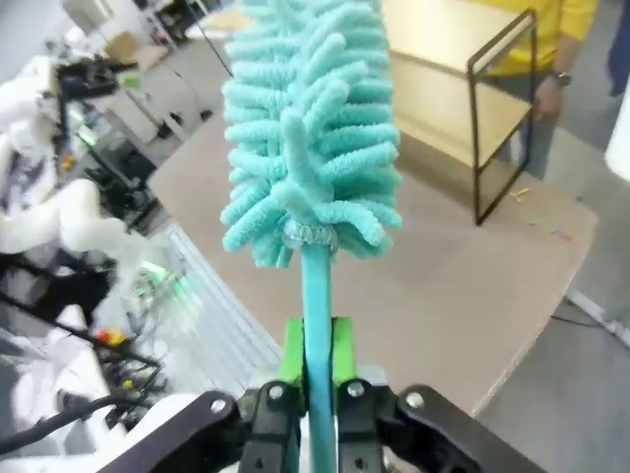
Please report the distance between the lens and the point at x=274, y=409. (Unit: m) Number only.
0.089
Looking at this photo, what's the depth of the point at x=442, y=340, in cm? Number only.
57.3
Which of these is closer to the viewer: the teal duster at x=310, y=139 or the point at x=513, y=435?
teal duster at x=310, y=139
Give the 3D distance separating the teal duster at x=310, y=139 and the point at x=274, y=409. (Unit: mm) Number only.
80
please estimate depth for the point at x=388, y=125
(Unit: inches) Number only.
4.3
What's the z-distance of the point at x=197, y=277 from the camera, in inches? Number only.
41.3
